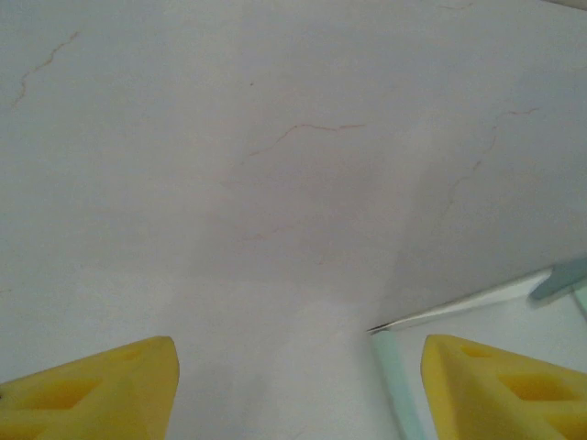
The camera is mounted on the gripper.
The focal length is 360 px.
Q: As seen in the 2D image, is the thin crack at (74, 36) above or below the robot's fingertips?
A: Above
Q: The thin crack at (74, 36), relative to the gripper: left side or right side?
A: Left
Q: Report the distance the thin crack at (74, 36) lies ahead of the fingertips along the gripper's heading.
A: About 28.4 centimeters
